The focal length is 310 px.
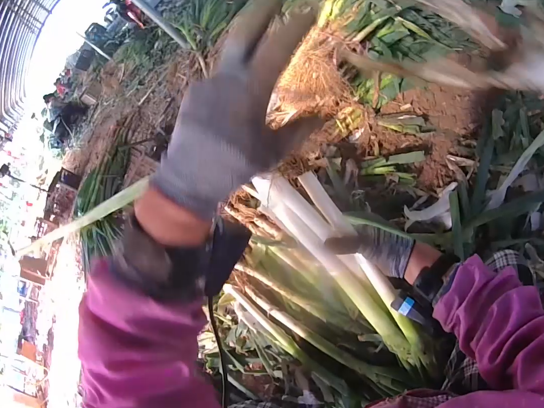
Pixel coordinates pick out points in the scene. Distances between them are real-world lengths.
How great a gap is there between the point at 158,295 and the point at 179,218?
6.0cm

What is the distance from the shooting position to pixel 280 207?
0.395 m

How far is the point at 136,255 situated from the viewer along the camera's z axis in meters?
0.201

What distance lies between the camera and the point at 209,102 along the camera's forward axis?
188 mm

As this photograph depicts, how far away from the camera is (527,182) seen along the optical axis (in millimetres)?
655

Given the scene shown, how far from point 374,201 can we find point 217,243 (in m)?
0.834

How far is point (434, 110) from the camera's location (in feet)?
3.294

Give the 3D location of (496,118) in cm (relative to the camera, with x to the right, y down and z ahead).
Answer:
(71.9, -30.1, 79.1)

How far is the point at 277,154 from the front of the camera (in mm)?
222

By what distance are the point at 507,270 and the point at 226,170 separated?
353mm

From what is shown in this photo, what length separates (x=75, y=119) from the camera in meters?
4.151

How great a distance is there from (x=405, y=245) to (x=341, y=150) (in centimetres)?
81.6

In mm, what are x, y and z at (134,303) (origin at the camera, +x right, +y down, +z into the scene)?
(-95, 65, 189)

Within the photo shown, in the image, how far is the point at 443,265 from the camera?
352 millimetres

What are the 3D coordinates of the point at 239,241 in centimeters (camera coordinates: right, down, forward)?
(-2.8, 3.2, 26.0)

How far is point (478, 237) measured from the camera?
0.715 metres
